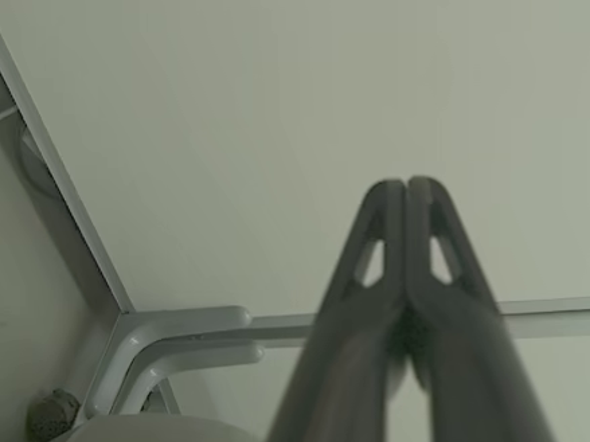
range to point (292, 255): 87.4 cm
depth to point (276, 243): 86.7 cm
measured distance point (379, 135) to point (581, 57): 23.8 cm
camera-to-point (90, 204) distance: 87.2 cm
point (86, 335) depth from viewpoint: 99.7 cm
